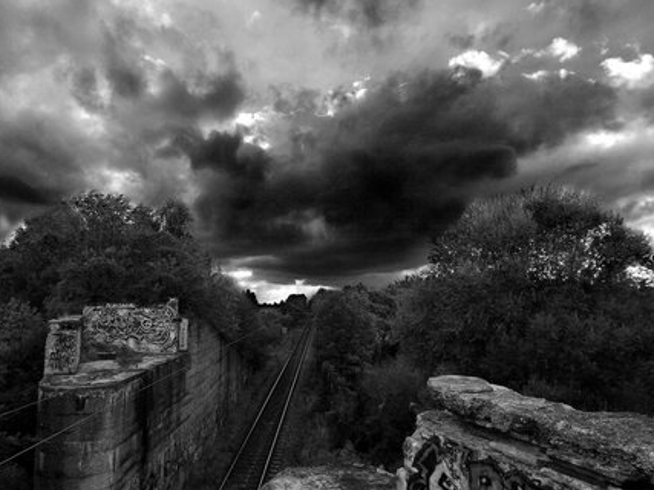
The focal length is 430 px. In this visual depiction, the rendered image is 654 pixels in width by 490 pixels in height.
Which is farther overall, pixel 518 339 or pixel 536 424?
pixel 518 339

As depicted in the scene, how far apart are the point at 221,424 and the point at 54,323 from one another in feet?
36.6

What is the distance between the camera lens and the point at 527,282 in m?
14.2

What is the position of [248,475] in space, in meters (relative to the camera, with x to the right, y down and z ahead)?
(-2.82, 8.56, 16.15)

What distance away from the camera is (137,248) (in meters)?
18.8

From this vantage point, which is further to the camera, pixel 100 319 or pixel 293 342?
pixel 293 342

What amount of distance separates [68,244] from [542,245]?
1904 centimetres

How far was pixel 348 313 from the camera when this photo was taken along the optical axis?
30.9 metres

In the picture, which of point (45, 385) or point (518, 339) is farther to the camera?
point (518, 339)

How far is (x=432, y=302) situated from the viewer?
15.5m

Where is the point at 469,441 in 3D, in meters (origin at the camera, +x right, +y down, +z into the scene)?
(1.83, 2.52, 5.31)

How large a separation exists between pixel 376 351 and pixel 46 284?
20041 mm

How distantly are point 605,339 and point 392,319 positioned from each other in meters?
8.14

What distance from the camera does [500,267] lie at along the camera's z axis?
14599 mm

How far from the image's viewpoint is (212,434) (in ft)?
63.2

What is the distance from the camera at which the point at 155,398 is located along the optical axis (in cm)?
1269

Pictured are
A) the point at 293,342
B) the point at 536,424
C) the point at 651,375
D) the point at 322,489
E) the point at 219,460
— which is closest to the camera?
the point at 536,424

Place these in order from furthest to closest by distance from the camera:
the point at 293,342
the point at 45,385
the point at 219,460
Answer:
the point at 293,342, the point at 219,460, the point at 45,385

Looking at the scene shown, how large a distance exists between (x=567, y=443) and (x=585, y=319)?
10.3 metres

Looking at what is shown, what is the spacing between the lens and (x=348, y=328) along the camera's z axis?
97.9 feet

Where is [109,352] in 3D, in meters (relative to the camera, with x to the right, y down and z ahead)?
(-6.82, 3.46, 14.39)

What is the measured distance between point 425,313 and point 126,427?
9.82m

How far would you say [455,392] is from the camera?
603 centimetres
